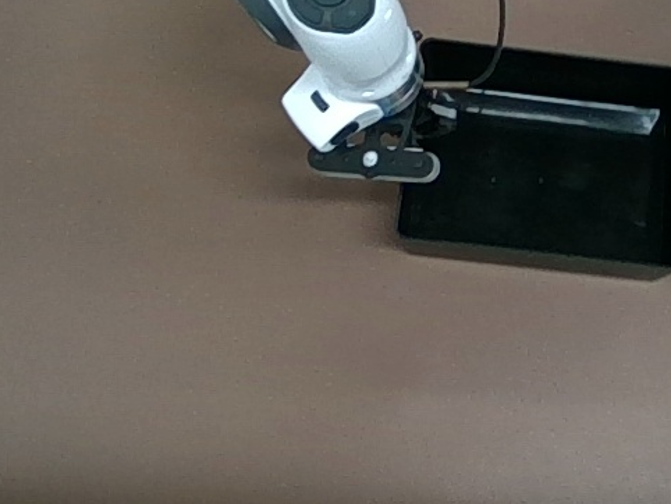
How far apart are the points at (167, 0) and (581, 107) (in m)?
0.557
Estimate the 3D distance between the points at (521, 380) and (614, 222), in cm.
22.2
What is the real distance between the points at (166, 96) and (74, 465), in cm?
45.1
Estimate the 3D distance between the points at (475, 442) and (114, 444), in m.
0.402
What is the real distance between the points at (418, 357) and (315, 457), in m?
0.159
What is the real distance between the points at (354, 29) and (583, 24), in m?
0.577
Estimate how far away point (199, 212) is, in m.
1.101
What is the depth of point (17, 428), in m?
1.018
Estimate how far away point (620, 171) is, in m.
1.117
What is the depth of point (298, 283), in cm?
107.1
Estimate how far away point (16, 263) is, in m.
1.081
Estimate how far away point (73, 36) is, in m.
1.177
